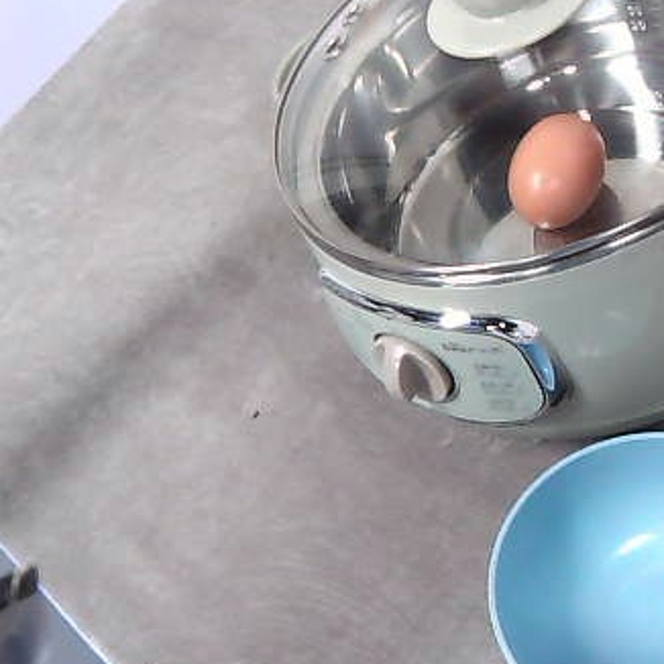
In the gripper's camera frame, the direction toward the smooth brown egg at [557, 172] is up.
To grasp the smooth brown egg at [557, 172], the jaws have to slide right.
The estimated depth of the smooth brown egg at [557, 172] from the camera is 42 centimetres.
